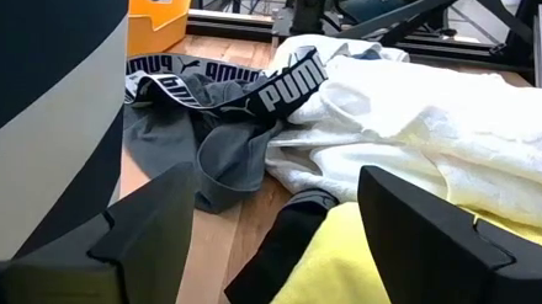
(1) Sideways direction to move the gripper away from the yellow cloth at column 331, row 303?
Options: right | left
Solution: left
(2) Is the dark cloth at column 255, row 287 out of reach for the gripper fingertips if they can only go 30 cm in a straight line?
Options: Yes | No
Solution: No
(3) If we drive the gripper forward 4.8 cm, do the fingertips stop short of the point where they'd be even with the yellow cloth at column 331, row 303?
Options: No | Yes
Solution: Yes
